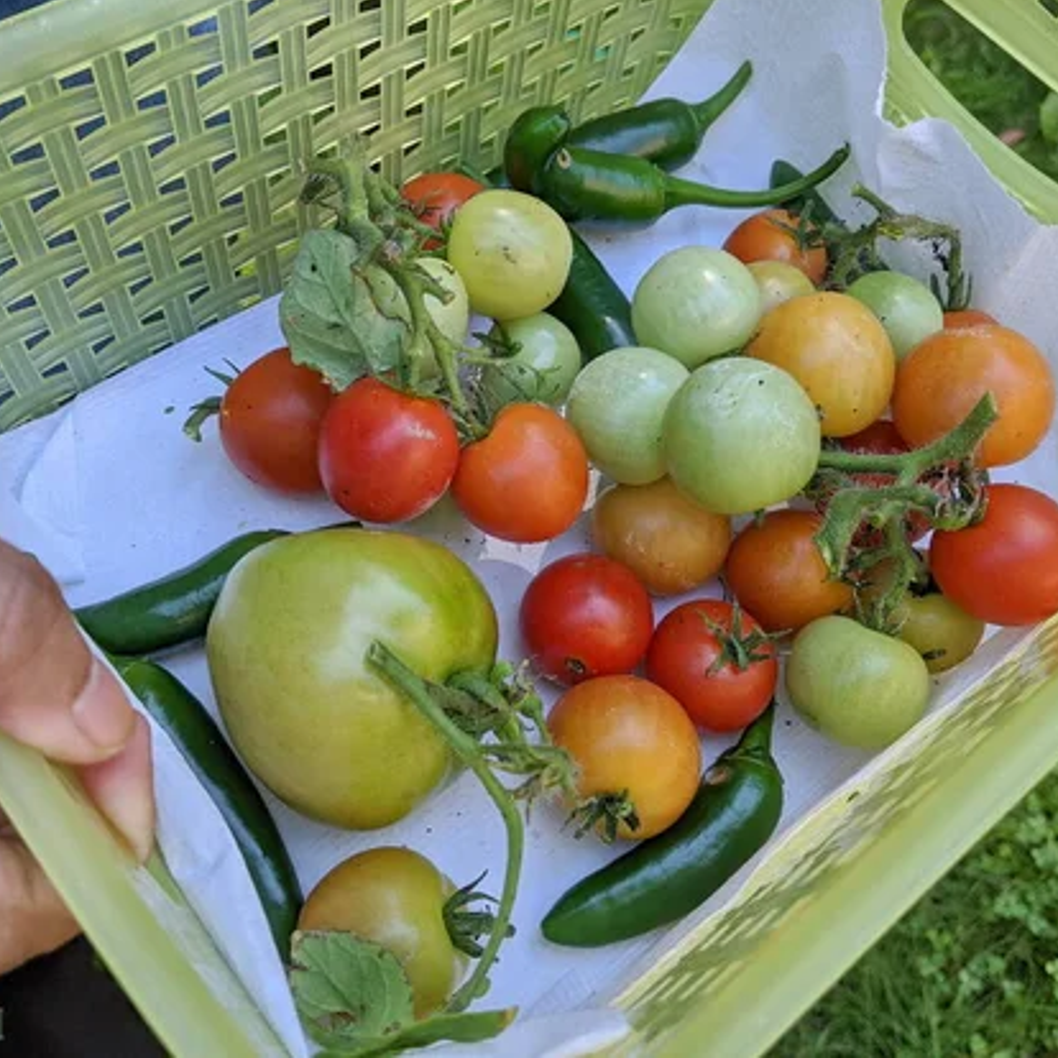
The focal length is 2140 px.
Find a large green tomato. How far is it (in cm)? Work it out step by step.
Pixel: (328, 673)
Opposite edges: (310, 816), (374, 532)
Size in the image = sqrt((374 - 310)**2 + (816 - 532)**2) = 291 px
True size ~ 5.9 cm
Depth = focal length * true size / size in the image = 2140 * 5.9 / 291 = 43.4 cm
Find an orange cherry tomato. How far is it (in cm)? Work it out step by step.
Pixel: (629, 750)
Opposite edges: (581, 683), (681, 813)
Size in the image = sqrt((681 - 581)**2 + (813 - 683)**2) = 164 px
True size ~ 3.5 cm
Depth = focal length * true size / size in the image = 2140 * 3.5 / 164 = 45.7 cm
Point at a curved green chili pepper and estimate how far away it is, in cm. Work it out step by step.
Pixel: (647, 187)
Opposite edges: (537, 187), (831, 175)
Size in the image = sqrt((831 - 537)**2 + (187 - 175)**2) = 294 px
True size ~ 7.2 cm
Depth = focal length * true size / size in the image = 2140 * 7.2 / 294 = 52.4 cm
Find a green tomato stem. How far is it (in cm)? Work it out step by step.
Pixel: (494, 793)
Opposite edges: (384, 645), (486, 987)
Size in the image = sqrt((486 - 384)**2 + (987 - 645)**2) = 357 px
True size ~ 7.1 cm
Depth = focal length * true size / size in the image = 2140 * 7.1 / 357 = 42.6 cm
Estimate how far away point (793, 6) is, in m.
0.55
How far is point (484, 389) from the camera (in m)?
0.48
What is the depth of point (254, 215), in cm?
51.1
